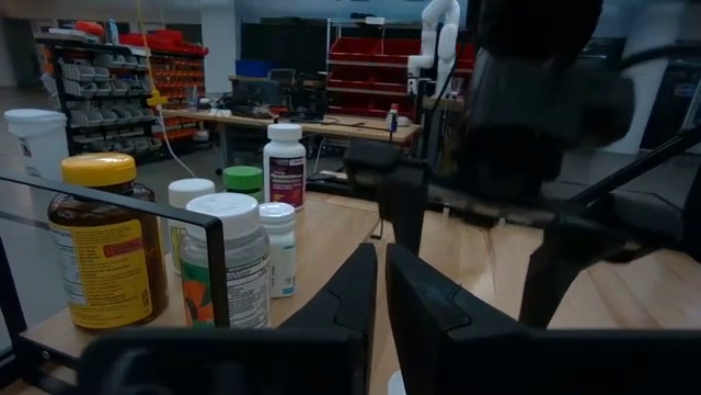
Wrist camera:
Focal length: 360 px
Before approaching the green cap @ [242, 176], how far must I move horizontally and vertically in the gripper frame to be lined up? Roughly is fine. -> Left by 14 cm, then down by 6 cm
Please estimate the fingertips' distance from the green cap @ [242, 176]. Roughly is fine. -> Approximately 33 cm
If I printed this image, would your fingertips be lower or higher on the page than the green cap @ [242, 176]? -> Lower
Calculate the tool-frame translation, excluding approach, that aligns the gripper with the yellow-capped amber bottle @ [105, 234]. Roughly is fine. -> Left by 19 cm, then down by 6 cm
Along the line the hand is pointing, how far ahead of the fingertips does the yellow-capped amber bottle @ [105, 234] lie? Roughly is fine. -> Approximately 14 cm
